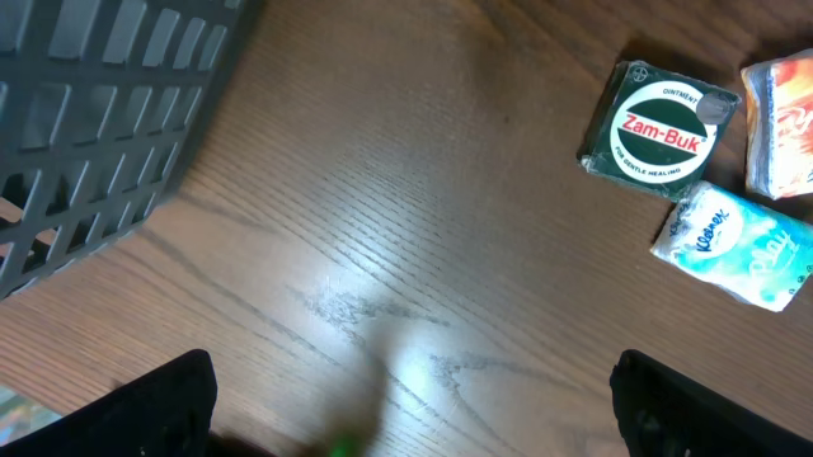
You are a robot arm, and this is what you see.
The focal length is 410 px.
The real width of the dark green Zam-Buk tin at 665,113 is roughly 6.4 centimeters.
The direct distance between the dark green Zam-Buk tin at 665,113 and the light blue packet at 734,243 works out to 8.5 centimeters.
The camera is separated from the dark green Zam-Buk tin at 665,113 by 22.6 centimeters.
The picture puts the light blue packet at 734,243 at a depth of 23.3 centimeters.
